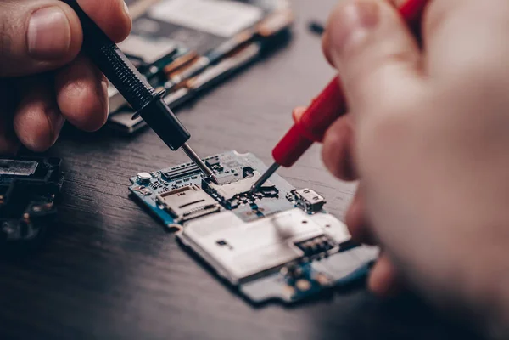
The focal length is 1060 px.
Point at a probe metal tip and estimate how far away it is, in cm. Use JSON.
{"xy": [199, 162], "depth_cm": 26.9}
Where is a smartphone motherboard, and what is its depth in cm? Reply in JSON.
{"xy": [255, 228], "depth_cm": 24.4}
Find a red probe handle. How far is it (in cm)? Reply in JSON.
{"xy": [310, 125], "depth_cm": 24.3}
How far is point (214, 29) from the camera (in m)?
0.358
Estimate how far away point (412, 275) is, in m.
0.206
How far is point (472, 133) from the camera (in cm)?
19.8
